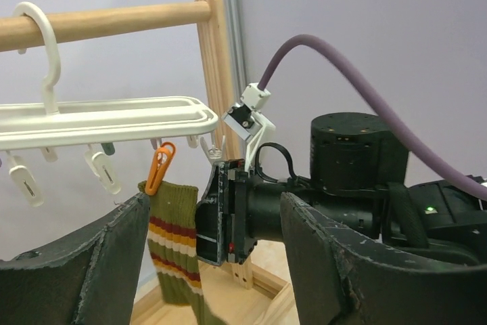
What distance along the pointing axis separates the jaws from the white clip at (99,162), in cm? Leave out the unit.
10.1
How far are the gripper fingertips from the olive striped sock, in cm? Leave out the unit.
12.1
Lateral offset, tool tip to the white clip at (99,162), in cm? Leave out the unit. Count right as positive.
-11.3
